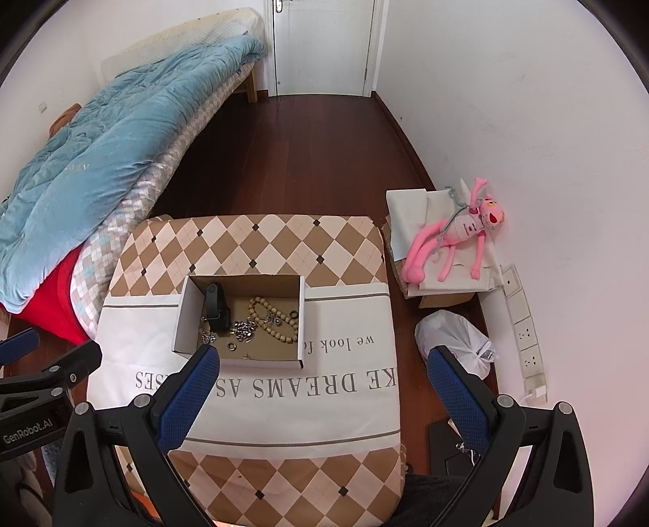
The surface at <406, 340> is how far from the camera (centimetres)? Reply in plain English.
About 83.0cm from the camera.

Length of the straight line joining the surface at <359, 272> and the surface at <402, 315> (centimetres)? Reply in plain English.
About 51.7cm.

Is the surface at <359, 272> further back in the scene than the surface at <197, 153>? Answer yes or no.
No.

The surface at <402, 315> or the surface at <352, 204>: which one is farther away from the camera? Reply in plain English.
I think the surface at <352, 204>.

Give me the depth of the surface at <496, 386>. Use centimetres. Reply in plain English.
About 66.0cm.

